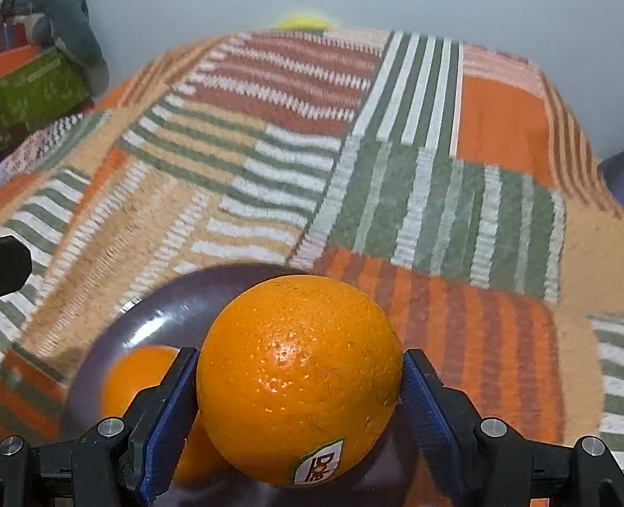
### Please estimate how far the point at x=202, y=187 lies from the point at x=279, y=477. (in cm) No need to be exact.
26 cm.

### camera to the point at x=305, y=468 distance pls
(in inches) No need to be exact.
3 in.

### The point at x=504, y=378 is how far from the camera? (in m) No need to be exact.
0.18 m.

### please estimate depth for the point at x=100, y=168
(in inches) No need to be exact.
11 in.

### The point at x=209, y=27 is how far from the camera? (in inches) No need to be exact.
42 in.

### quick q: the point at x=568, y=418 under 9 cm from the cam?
Nope.

